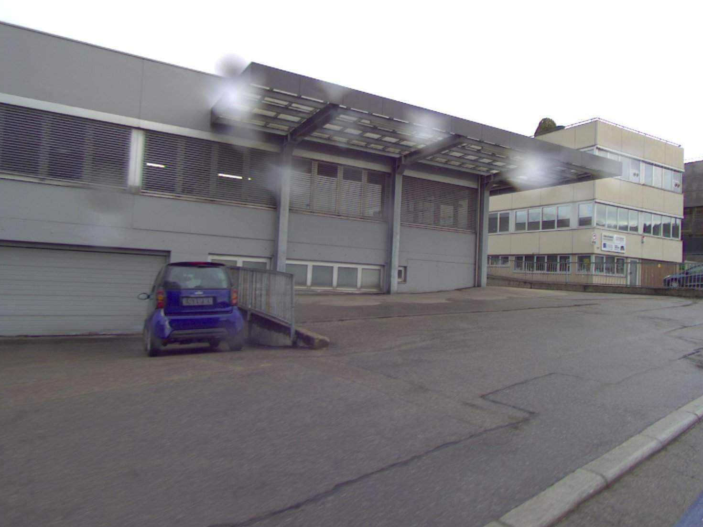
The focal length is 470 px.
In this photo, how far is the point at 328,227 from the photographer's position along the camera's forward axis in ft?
54.7

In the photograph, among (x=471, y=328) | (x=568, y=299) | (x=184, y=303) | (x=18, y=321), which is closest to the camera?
(x=184, y=303)

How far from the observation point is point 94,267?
13.3 meters

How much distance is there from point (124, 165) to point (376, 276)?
927 cm

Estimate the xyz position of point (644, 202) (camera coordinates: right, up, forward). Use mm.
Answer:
(19280, 3867, 31476)

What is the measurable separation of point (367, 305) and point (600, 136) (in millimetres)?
23428

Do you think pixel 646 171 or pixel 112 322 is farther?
pixel 646 171

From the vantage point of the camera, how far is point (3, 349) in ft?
35.4

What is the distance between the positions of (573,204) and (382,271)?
18.6 metres

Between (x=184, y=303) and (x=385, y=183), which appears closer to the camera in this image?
(x=184, y=303)

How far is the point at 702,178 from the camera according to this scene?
3788 centimetres

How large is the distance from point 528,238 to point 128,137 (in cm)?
2747

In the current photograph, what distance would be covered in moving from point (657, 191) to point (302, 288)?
2775 centimetres

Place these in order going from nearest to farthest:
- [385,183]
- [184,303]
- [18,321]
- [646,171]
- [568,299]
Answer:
[184,303] → [18,321] → [568,299] → [385,183] → [646,171]

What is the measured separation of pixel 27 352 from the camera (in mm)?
9921

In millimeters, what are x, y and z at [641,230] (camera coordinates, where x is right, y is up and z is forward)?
(18996, 2079, 31432)

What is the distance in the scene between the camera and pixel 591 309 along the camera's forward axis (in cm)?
1316

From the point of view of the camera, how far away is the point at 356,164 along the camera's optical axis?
17218 mm

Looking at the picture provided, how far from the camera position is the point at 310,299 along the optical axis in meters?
14.6

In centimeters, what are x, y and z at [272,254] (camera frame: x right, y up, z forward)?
(-262, 29, 1563)

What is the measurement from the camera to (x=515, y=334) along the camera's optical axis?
28.0 feet

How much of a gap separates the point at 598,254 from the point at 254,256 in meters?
22.9

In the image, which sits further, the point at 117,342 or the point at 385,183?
the point at 385,183
